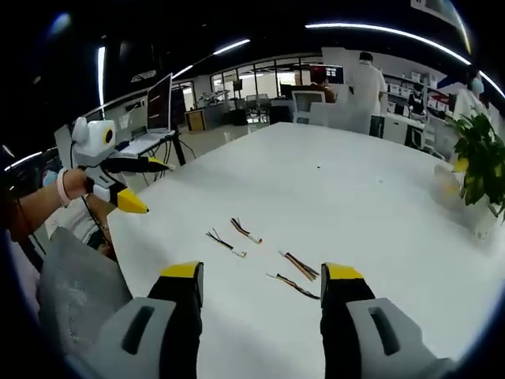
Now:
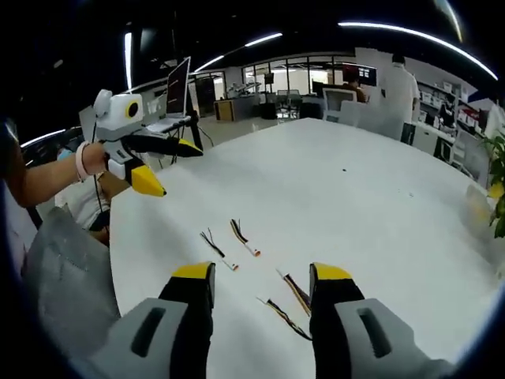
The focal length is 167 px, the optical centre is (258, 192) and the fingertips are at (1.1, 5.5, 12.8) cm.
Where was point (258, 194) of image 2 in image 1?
[249, 195]
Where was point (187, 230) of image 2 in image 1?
[192, 232]
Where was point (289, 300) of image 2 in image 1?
[295, 272]
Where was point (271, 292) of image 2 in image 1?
[278, 268]
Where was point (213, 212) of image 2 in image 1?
[212, 214]
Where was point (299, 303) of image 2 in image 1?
[303, 274]
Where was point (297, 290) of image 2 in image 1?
[299, 264]
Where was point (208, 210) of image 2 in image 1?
[208, 213]
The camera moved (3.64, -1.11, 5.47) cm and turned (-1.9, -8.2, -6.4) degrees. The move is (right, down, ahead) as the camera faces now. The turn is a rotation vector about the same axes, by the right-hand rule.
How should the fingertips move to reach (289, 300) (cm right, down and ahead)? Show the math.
Match in image 1: (295, 272)
Lens distortion: too large to triangulate
Depth ≈ 17.4 cm
Right of the camera ≈ 3.9 cm
Down from the camera ≈ 13.5 cm
From the fingertips = (right, down, depth) - fingertips = (3.9, 13.5, 17.4) - (1.1, 5.5, 12.8) = (2.8, 8.0, 4.6) cm
Would the fingertips close on that exact spot? no
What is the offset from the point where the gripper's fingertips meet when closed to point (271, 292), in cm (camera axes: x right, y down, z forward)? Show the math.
Match in image 1: (278, 268)
Lens distortion: too large to triangulate
Depth ≈ 18.6 cm
Right of the camera ≈ 1.7 cm
Down from the camera ≈ 12.9 cm
From the fingertips = (right, down, depth) - fingertips = (1.7, 12.9, 18.6) - (1.1, 5.5, 12.8) = (0.6, 7.4, 5.8) cm
Would the fingertips close on that exact spot? no
